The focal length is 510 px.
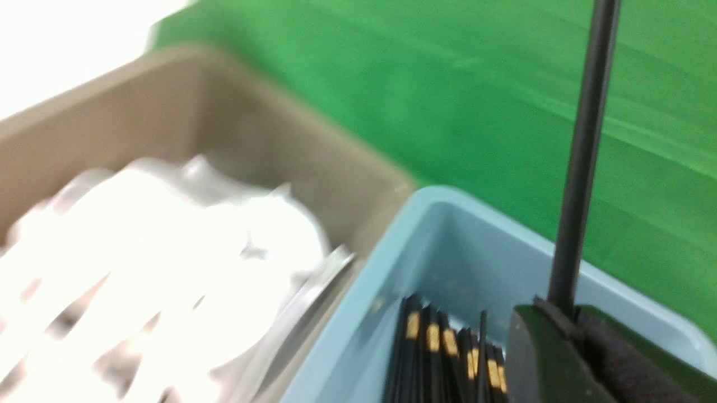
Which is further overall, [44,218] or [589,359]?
[44,218]

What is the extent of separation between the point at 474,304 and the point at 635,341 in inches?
11.41

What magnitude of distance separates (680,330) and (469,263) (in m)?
0.146

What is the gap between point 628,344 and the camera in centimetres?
9.9

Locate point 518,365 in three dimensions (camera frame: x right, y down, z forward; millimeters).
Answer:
(35, 35, 112)

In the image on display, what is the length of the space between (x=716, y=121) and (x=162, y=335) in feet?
1.101

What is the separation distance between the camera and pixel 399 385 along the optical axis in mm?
346

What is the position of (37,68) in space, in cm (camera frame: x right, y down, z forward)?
(-25.5, -10.9, 40.3)

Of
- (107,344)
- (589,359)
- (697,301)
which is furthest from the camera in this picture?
(697,301)

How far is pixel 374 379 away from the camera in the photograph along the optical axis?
1.145 feet

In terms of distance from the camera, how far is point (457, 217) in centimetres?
34.7

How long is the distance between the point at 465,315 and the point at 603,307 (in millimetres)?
97

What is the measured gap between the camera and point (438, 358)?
36.8cm

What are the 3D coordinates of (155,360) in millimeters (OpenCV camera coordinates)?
(-108, 82, 271)

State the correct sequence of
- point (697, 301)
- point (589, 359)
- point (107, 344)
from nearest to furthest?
point (589, 359), point (107, 344), point (697, 301)

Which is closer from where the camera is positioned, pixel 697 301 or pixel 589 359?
pixel 589 359

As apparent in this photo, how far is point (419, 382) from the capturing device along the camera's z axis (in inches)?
13.85

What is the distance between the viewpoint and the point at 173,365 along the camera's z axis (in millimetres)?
272

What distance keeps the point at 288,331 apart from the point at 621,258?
0.797 ft

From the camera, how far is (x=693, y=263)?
1.133 ft

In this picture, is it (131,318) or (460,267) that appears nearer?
(131,318)

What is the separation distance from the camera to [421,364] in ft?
1.184
